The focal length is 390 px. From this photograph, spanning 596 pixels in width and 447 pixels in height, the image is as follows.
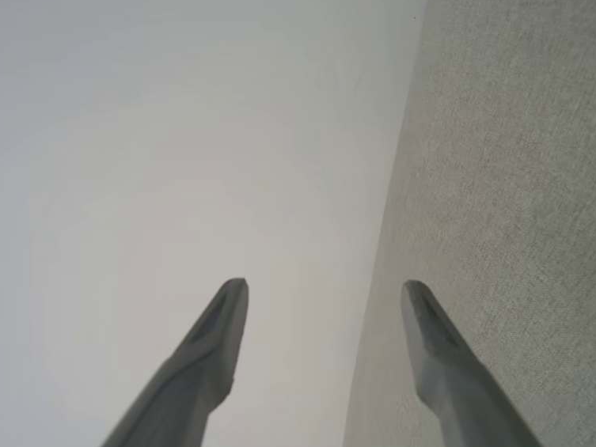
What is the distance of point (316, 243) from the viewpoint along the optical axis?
635 mm

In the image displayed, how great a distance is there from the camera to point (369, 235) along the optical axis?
0.63 metres

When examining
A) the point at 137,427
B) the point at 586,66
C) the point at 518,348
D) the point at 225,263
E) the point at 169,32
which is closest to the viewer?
the point at 137,427

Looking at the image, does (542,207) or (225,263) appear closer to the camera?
(542,207)

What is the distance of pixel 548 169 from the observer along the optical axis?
0.16 m

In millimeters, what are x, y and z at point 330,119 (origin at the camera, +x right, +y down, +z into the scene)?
(45, -145, 544)

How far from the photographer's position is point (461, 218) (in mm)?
245

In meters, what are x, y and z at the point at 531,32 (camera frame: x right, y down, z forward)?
(0.109, -0.089, 0.175)

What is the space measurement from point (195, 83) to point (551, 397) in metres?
0.51

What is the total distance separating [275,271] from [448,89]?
0.45 metres

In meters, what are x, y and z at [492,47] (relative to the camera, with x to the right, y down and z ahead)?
(0.107, -0.097, 0.209)

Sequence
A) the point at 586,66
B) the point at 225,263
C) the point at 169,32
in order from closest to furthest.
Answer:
1. the point at 586,66
2. the point at 169,32
3. the point at 225,263

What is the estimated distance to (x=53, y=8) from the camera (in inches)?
18.58

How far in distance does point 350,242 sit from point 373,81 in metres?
0.25

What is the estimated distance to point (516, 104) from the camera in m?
0.19

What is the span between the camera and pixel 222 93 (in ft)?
1.74

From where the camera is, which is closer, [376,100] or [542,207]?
[542,207]

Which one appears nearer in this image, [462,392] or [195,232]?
[462,392]

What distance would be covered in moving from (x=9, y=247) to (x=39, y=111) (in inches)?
8.51

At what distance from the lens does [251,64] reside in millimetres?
511

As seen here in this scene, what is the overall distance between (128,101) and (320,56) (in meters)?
0.26

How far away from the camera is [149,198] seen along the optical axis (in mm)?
580

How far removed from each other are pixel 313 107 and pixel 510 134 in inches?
14.69
